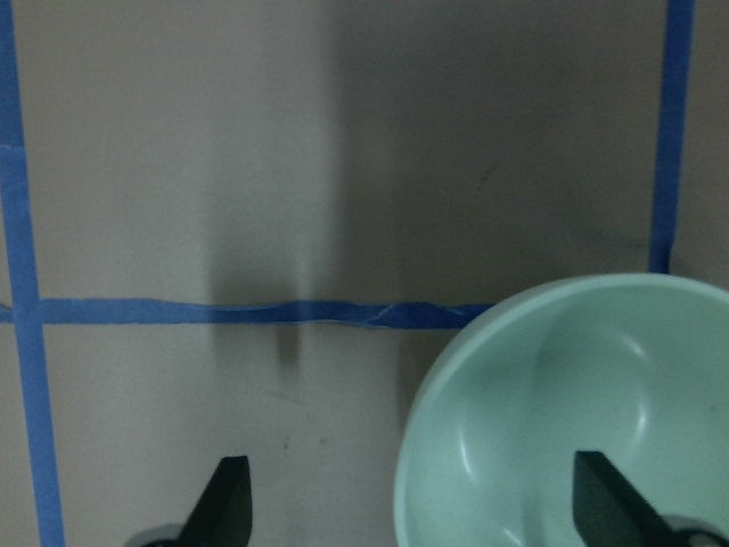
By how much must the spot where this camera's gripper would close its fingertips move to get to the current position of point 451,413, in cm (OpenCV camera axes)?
(1.8, -0.8, 2.9)

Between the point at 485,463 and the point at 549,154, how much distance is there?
11.4 cm

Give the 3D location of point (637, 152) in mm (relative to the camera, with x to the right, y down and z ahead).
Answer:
(95, -44, 187)

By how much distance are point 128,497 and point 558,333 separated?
174 mm

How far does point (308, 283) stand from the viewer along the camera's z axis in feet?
0.63

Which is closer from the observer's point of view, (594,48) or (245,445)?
(594,48)

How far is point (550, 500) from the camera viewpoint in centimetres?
19.6

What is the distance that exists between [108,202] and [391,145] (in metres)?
0.10

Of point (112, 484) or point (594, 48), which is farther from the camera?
point (112, 484)

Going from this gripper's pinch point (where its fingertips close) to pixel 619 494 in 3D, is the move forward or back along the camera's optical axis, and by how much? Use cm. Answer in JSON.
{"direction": "back", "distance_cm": 4.1}

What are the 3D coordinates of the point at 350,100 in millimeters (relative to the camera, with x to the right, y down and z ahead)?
(-6, -60, 180)

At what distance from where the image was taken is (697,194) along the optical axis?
19.0cm

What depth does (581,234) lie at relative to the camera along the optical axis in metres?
0.19

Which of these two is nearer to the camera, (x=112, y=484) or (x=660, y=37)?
(x=660, y=37)

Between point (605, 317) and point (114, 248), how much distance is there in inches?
6.80

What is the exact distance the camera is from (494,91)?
181 millimetres

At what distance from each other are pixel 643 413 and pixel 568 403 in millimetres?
28

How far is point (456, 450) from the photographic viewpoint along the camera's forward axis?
0.19 metres

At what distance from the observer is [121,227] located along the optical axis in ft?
0.61

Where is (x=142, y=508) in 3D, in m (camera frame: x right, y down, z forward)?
(-0.087, 0.090, 0.205)

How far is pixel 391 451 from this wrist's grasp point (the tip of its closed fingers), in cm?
4.5

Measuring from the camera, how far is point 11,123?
179mm

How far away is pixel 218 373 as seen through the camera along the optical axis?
196 millimetres

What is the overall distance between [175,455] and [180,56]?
14.4 cm

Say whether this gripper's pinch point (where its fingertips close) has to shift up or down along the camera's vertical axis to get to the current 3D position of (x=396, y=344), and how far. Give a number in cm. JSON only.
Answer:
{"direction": "up", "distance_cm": 3.2}
